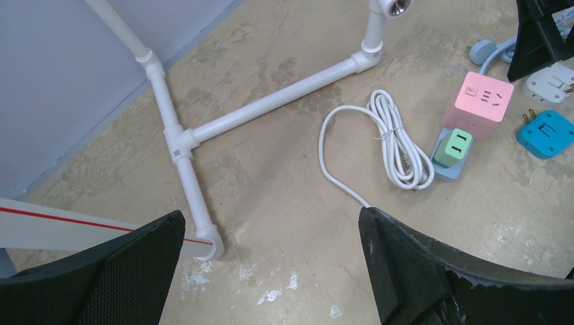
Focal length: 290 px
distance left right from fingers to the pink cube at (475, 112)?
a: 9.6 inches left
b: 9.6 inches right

b

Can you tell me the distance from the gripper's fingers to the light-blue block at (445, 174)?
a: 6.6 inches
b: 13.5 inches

b

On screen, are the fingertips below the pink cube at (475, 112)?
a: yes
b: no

a

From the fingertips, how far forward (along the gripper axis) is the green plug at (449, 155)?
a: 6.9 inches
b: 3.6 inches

a

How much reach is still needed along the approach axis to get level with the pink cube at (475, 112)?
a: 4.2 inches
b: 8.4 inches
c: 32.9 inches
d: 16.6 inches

b

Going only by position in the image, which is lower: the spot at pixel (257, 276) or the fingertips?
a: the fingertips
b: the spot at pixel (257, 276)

b

